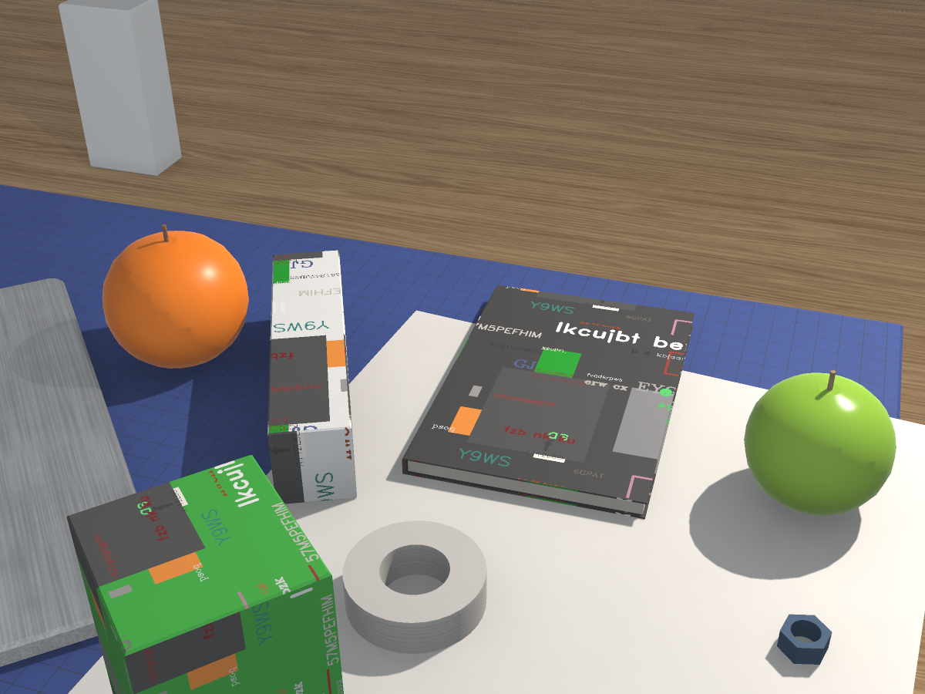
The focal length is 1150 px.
Prompt: Roughly how far is the book seen at (x=557, y=401) from the nut seen at (x=808, y=631) in the actual scene? Report lengths in millimeters. Use a full sentence.
Response: A string stretched from the book seen at (x=557, y=401) to the nut seen at (x=808, y=631) would measure 191 millimetres.

Prompt: Along the viewing direction, how far away is the box seen at (x=309, y=381)? Report lengths in millimeters. Use a full sentence.
Response: From the lens, the box seen at (x=309, y=381) is about 595 millimetres away.

Prompt: Please determine how far apart the box seen at (x=309, y=381) and the spot at pixel (x=495, y=604) are. Report lengths in millimeters. Use a full sentence.
Response: The vector from the box seen at (x=309, y=381) to the spot at pixel (x=495, y=604) has a length of 154 millimetres.

